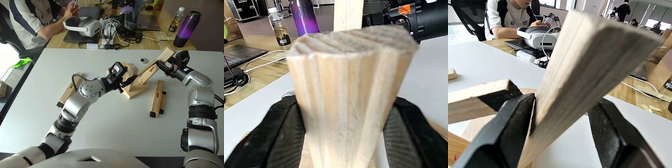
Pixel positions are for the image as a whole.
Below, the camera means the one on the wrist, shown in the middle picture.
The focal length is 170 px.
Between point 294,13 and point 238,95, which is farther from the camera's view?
point 294,13

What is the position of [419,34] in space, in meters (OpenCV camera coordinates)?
(0.109, -0.065, 0.218)

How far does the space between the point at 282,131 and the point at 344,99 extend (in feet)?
0.089

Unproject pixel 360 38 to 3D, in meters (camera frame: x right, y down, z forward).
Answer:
(0.010, -0.018, 0.067)

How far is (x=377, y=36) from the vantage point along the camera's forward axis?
6.7 cm

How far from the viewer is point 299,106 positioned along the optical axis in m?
0.079

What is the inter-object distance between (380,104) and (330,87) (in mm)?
23

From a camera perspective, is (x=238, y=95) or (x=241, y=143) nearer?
(x=241, y=143)

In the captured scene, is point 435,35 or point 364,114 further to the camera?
point 435,35

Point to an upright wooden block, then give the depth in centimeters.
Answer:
[351, 121], 7.6 centimeters

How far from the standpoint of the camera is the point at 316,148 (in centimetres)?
9.4

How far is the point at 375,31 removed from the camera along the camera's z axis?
7.0 cm

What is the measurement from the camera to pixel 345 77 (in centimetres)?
6.5

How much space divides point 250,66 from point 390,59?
73.5cm

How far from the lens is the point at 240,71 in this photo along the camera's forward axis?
24.30 inches

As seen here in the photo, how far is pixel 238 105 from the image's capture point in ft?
1.475

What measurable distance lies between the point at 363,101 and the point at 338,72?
0.67 inches

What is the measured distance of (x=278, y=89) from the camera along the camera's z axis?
0.492 metres
